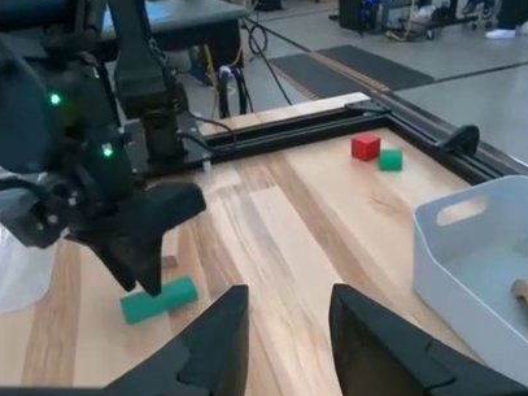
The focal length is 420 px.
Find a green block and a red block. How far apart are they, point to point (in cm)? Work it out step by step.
Green block: pixel (143, 307), depth ~ 40.4 cm
Red block: pixel (365, 140), depth ~ 60.8 cm
Difference in the image plane ~ 33.7 cm
Depth difference = 60.8 - 40.4 = 20.4 cm
Distance = sqrt(difference in the image plane**2 + depth difference**2) = sqrt(33.7**2 + 20.4**2) = 39.4 cm
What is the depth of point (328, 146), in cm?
66.7
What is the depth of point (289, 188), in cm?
57.5
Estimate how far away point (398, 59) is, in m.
3.813
